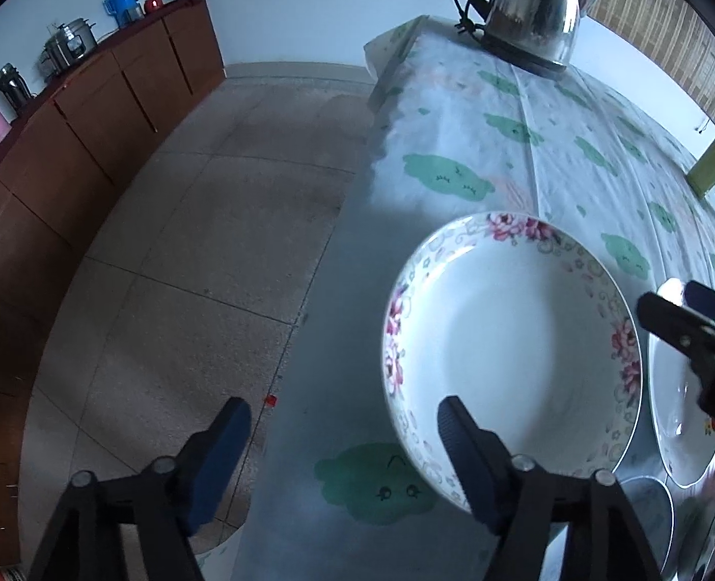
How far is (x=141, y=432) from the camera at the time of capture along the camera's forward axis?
2.796 feet

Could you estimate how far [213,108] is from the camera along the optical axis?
1.585m

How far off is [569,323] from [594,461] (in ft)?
0.304

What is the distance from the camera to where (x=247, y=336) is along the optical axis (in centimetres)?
101.6

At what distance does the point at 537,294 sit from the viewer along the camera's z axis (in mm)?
183

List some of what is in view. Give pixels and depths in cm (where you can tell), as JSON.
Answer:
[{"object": "kettle", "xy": [530, 18]}, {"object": "cabinet", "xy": [47, 175]}, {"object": "floor", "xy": [189, 257], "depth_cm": 113.5}, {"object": "pink-flowered plate", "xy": [505, 339], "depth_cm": 16.9}, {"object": "worktop", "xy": [454, 141], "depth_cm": 24.2}]

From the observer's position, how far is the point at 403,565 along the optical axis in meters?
0.114

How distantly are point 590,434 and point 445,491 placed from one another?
4.31 inches

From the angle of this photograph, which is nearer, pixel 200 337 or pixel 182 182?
pixel 200 337

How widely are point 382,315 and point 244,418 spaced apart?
9.7 cm

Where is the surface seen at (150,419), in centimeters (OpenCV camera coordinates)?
(-75.2, 45.1, 87.6)

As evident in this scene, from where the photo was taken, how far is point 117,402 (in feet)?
2.901

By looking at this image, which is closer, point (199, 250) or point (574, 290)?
point (574, 290)

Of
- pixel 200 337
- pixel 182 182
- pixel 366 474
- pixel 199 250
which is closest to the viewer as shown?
pixel 366 474

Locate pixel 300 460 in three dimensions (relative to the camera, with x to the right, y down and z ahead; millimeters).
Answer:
(-29, 85, 138)

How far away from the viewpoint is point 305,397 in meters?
0.152

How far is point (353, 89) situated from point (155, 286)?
1.567m

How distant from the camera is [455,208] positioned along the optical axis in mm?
208
